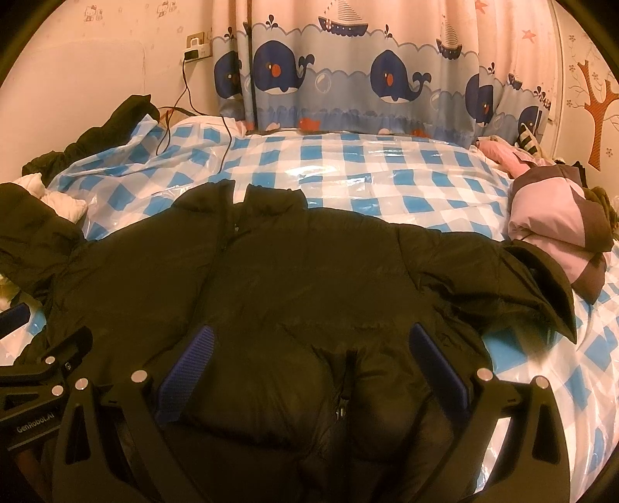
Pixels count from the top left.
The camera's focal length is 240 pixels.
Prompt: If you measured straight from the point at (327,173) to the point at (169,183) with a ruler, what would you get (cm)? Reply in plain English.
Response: approx 41.4 centimetres

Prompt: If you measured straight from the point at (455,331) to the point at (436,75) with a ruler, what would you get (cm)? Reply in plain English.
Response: approx 89.6 centimetres

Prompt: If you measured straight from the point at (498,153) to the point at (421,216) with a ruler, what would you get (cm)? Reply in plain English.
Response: approx 63.3 centimetres

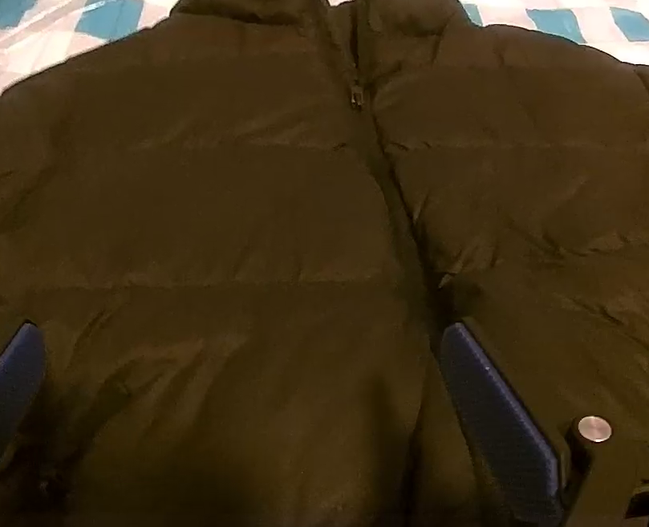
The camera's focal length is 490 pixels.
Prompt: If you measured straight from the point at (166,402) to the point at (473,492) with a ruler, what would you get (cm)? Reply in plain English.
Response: approx 10.4 centimetres

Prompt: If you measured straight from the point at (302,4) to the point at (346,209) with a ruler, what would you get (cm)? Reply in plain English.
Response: approx 18.5 centimetres

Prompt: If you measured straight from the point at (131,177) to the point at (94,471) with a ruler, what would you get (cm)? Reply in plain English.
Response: approx 13.7 centimetres

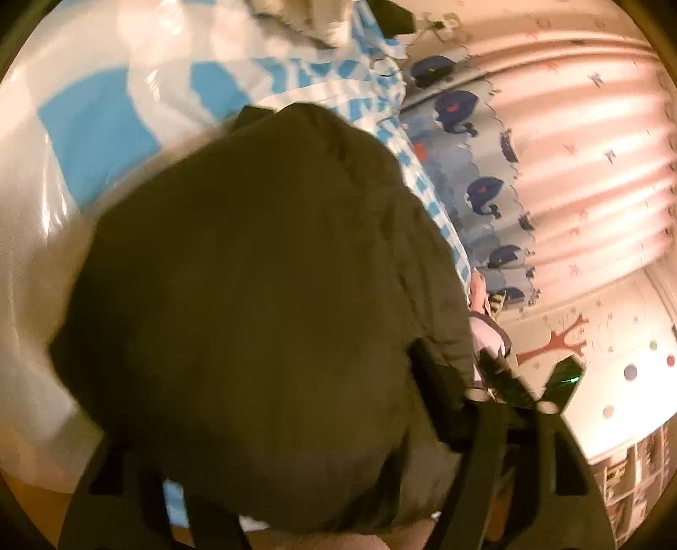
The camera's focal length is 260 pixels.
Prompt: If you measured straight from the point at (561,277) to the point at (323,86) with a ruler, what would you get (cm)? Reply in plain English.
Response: approx 183.0 centimetres

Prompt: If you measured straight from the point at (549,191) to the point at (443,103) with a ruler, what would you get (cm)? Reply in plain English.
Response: approx 72.4 centimetres

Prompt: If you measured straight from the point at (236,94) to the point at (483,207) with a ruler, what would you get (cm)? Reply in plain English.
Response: approx 133.2 centimetres

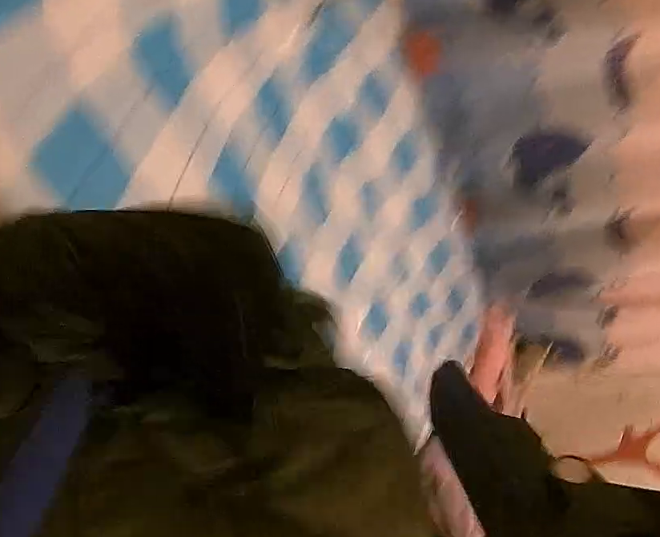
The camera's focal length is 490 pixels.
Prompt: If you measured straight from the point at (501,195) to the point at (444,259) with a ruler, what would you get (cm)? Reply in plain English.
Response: approx 39.1 centimetres

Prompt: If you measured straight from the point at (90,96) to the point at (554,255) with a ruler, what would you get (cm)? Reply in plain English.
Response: approx 131.4 centimetres

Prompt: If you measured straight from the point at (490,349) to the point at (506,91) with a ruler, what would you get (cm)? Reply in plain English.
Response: approx 70.0 centimetres

